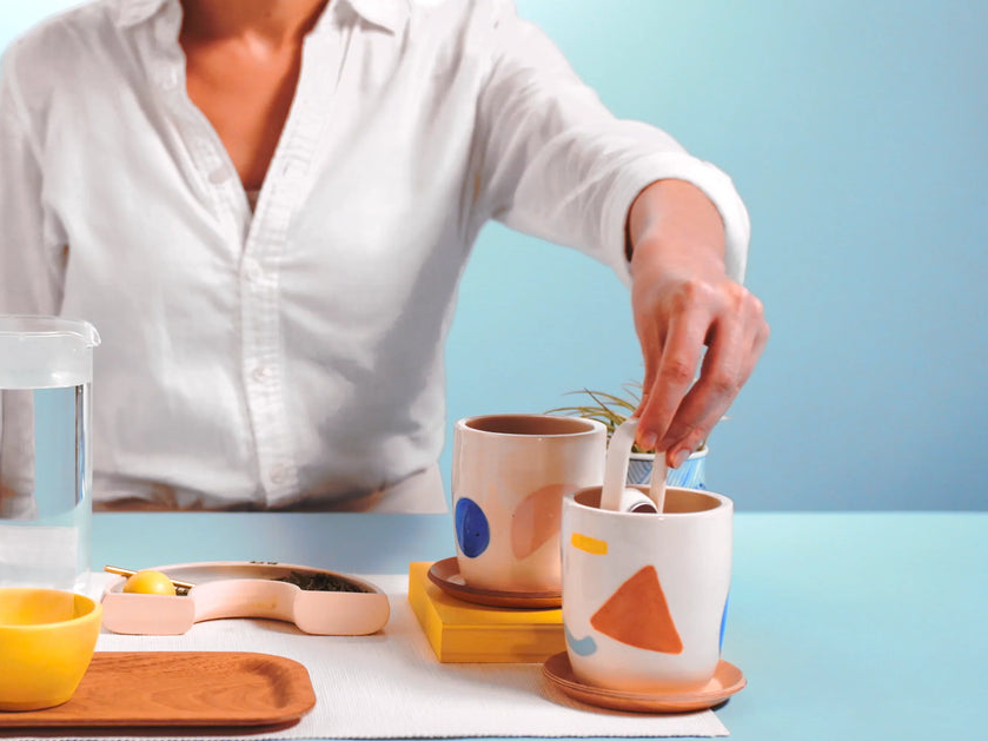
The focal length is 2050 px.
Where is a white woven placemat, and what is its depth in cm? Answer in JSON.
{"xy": [338, 681], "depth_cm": 107.1}
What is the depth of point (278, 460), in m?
1.654
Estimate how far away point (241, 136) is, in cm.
164.3
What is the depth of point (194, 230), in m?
1.622
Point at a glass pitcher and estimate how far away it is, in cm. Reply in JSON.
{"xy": [41, 424], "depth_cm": 119.3}
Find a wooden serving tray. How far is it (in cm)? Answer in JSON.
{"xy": [105, 695], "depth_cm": 103.7}
